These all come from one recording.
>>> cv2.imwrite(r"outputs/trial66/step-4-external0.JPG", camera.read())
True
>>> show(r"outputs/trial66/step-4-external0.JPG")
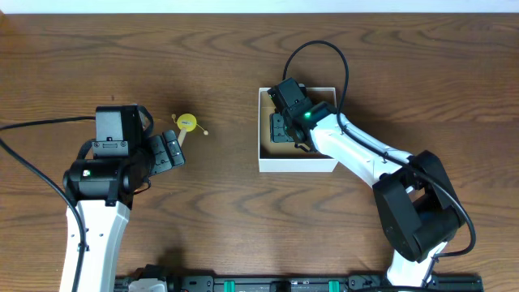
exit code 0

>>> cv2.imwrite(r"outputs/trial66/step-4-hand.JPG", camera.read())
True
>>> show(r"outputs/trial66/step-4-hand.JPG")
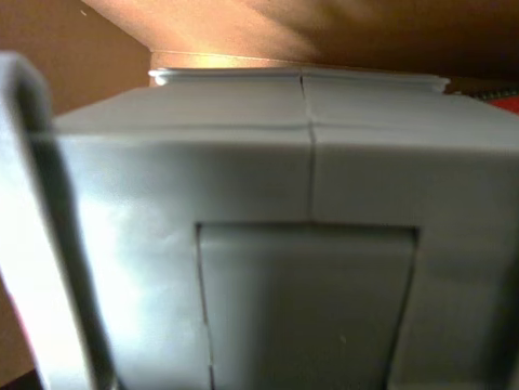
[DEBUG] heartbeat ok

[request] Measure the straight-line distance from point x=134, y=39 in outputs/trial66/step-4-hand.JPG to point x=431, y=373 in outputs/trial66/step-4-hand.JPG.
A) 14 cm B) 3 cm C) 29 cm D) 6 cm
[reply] A)
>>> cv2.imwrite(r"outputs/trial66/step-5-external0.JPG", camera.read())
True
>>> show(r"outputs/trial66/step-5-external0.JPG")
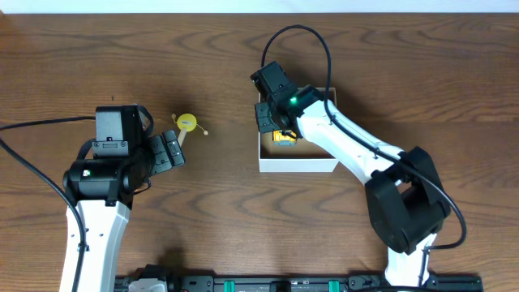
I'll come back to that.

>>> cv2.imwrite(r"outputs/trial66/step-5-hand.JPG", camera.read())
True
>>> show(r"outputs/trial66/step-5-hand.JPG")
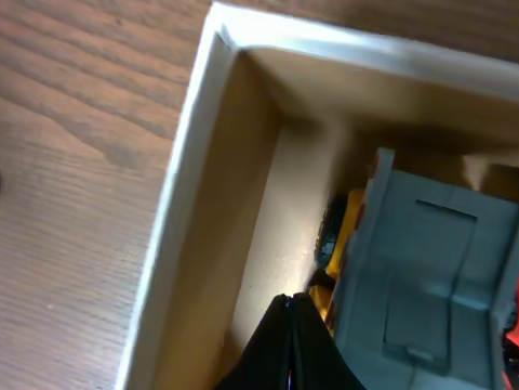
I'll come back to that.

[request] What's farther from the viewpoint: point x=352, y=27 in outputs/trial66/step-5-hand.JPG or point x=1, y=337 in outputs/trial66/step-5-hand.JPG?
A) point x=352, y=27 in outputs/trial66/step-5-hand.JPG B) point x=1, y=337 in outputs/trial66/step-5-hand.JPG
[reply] B)
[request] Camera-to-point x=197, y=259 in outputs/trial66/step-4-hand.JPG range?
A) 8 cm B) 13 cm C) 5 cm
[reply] C)
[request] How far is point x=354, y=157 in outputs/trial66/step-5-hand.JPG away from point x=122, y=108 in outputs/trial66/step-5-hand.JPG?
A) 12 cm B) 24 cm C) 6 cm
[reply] A)
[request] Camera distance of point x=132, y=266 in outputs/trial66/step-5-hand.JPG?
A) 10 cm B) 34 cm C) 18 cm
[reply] C)
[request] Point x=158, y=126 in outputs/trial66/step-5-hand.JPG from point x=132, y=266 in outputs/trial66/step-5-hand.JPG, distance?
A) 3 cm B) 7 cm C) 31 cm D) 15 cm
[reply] B)
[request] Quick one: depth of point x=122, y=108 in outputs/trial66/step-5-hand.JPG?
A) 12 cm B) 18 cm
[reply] B)
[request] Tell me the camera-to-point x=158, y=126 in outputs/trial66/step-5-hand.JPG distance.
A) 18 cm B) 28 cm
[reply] A)
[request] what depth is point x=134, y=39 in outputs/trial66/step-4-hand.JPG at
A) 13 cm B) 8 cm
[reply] A)
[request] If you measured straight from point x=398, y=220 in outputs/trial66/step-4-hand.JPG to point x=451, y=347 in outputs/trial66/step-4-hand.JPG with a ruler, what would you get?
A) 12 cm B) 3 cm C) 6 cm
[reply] B)
